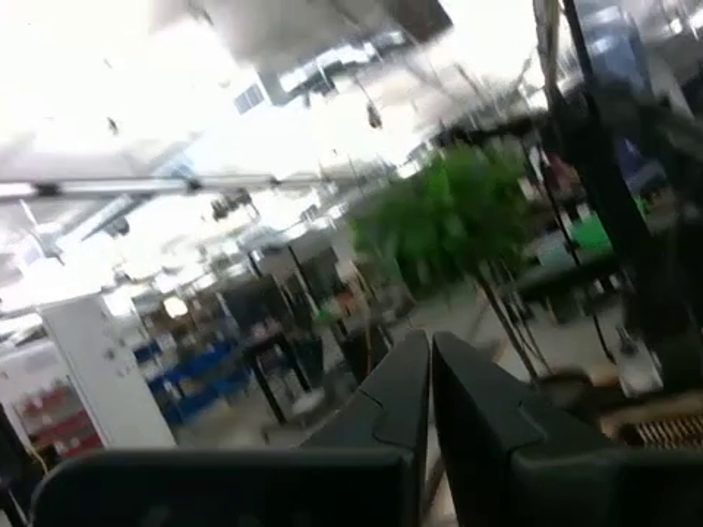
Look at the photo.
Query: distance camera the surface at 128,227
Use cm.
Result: About 496.1 cm.
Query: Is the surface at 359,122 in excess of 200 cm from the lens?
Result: Yes
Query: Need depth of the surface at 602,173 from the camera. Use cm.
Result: Depth: 54.9 cm.
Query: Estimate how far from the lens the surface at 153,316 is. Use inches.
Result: I'd estimate 200.5 in.
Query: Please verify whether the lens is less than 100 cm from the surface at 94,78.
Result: No
